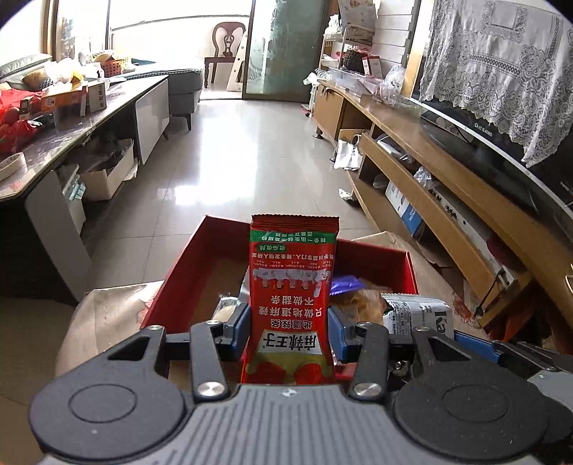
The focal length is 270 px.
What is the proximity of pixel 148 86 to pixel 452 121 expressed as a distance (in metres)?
1.12

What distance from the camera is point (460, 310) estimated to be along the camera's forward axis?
34.3 cm

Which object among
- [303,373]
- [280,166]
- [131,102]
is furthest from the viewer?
[280,166]

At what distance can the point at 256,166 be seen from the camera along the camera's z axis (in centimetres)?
116.6

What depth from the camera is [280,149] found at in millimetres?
1343

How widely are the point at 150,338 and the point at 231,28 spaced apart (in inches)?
142.44

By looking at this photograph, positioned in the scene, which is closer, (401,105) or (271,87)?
(401,105)

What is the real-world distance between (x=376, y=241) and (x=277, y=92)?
2.37m

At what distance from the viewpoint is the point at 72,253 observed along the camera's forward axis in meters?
0.40

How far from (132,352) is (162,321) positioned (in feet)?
0.60

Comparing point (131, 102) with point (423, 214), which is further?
point (131, 102)

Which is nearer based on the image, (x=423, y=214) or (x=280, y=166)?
(x=423, y=214)

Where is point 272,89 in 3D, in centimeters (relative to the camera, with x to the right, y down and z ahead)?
(-16.4, -152.4, 222.9)

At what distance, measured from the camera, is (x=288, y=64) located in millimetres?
2098

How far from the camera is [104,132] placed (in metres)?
0.67

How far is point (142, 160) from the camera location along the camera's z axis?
85.9cm

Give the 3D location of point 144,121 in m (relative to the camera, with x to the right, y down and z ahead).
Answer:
(-0.559, -0.491, 0.837)

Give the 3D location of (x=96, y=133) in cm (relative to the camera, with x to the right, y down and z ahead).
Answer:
(-60.9, -36.4, 62.2)

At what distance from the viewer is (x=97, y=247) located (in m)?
0.67

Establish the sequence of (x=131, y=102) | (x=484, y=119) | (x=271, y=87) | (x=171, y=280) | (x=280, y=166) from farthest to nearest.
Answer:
1. (x=271, y=87)
2. (x=280, y=166)
3. (x=131, y=102)
4. (x=484, y=119)
5. (x=171, y=280)

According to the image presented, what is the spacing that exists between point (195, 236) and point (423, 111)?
1094 millimetres

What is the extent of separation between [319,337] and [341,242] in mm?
203

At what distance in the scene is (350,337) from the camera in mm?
105
